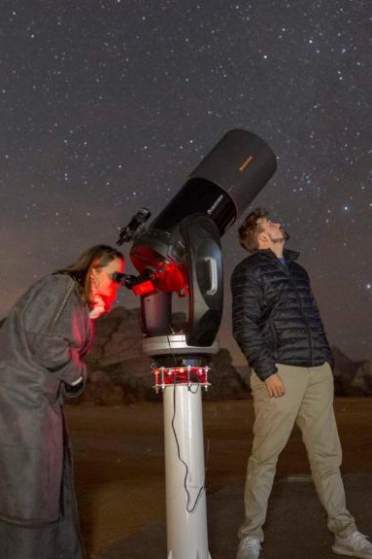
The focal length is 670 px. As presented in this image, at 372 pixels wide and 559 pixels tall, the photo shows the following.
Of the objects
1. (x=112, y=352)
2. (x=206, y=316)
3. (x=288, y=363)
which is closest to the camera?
(x=206, y=316)

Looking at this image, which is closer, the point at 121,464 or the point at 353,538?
the point at 353,538

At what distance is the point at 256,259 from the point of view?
4.30 m

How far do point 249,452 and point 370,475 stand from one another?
304 inches

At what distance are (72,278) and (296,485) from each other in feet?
12.9

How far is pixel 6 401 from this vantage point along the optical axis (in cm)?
358

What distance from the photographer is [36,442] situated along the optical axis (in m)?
3.60

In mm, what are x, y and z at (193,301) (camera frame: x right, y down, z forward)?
(39, 111, 3404)

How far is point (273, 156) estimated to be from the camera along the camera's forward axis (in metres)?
4.51

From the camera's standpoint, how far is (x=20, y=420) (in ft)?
11.7

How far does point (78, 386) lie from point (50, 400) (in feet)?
0.55

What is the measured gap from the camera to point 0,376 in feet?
11.8

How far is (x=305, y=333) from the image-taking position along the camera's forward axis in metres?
4.19

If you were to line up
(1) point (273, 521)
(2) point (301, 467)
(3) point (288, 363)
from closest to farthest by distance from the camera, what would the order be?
(3) point (288, 363) → (1) point (273, 521) → (2) point (301, 467)

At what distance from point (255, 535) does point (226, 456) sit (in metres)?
10.1

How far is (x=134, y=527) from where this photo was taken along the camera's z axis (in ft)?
19.5

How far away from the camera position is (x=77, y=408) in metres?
37.0

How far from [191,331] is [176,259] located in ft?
1.27

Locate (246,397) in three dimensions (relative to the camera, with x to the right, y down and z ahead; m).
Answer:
(3.99, 7.77, 45.39)

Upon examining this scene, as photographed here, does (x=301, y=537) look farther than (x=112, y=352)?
No

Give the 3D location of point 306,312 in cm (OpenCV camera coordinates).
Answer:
(76, 21, 426)

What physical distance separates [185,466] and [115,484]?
5.91m

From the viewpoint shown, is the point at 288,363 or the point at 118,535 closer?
the point at 288,363
